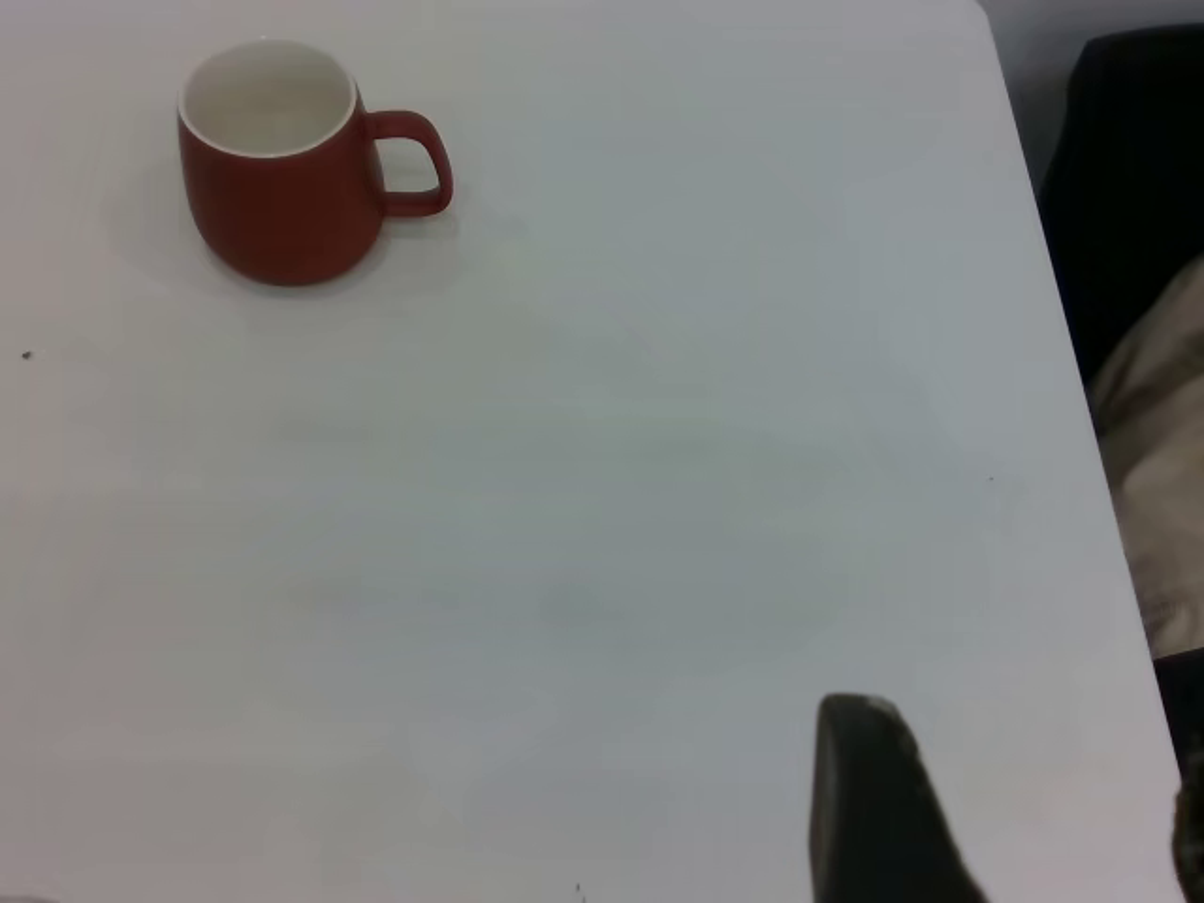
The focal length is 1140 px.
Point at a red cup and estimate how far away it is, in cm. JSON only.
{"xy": [283, 168], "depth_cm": 48.5}
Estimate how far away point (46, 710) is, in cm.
43.8
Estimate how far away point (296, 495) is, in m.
0.49
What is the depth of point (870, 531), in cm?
50.4
